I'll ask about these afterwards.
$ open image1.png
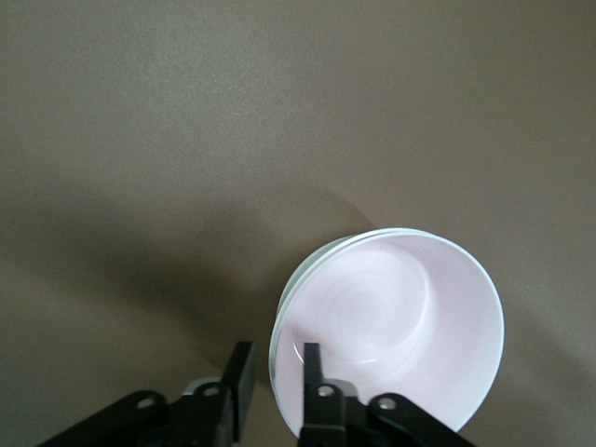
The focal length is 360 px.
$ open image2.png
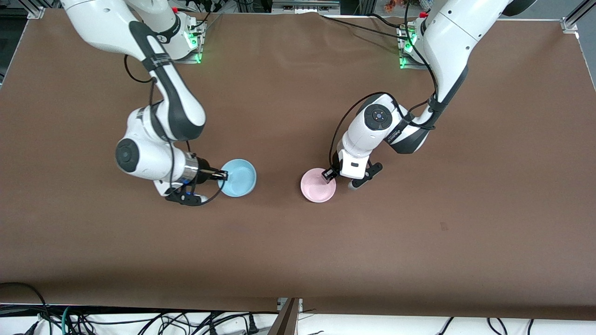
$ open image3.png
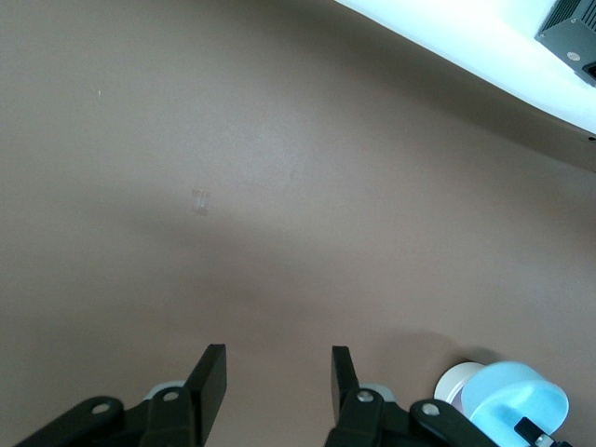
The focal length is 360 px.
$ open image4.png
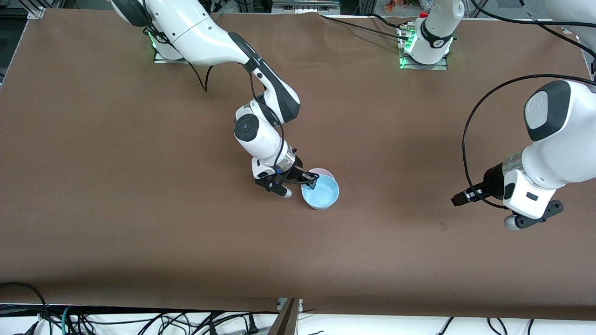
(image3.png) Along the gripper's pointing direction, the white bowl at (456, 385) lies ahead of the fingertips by 29.4 centimeters.
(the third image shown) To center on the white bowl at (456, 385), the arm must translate right.
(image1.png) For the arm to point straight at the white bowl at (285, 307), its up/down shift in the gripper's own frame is 2.7 centimeters up.
